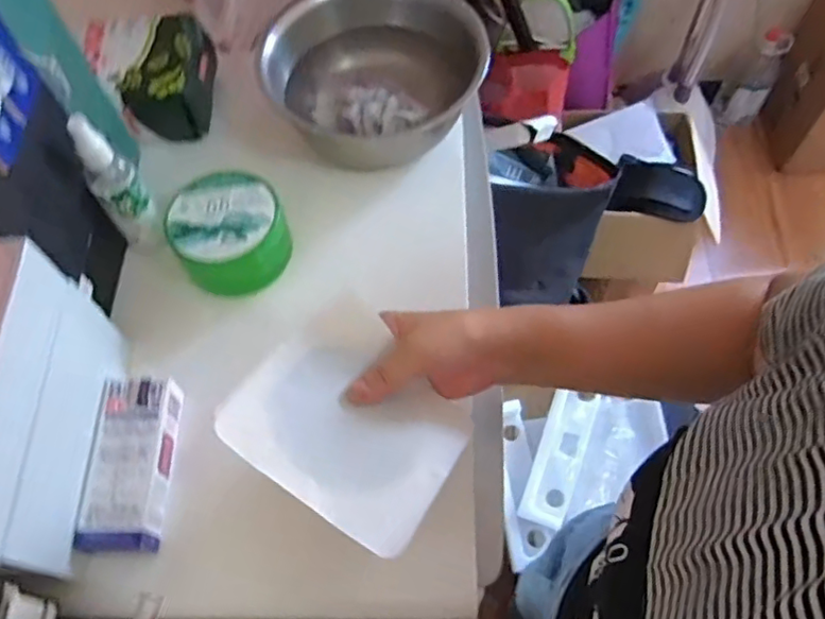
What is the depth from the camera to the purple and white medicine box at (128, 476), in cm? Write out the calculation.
Edges: (146, 378), (115, 553)
Physical size across the line of sight ≈ 13.7 cm
Size in pixels = √((146 - 115)² + (553 - 378)²) = 178 px
Focal length ≈ 630 px
Depth = focal length · physical size / size in pixels = 630 · 13.7 / 178 = 48.5 cm
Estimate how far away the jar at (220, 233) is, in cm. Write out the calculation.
Edges: (163, 232), (291, 233)
Physical size across the line of sight ≈ 11.3 cm
Size in pixels = √((291 - 163)² + (233 - 232)²) = 128 px
Depth = focal length · physical size / size in pixels = 630 · 11.3 / 128 = 55.6 cm
